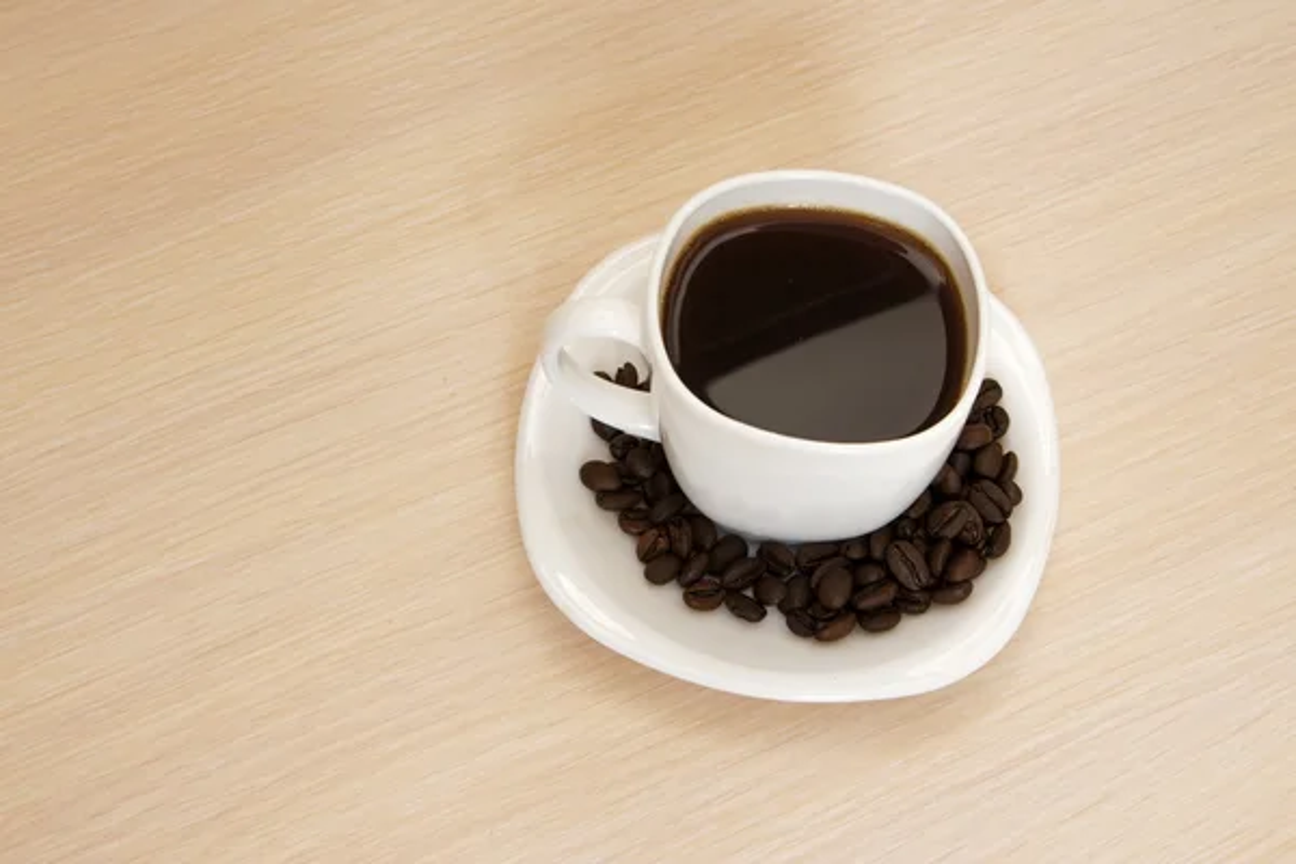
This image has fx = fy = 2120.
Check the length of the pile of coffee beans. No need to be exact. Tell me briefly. Maybe 4 in.
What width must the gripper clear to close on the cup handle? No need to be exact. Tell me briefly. 1 in or so.
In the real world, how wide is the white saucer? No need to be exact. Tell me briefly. 6 in
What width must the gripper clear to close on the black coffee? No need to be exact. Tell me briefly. It measures about 3 in.
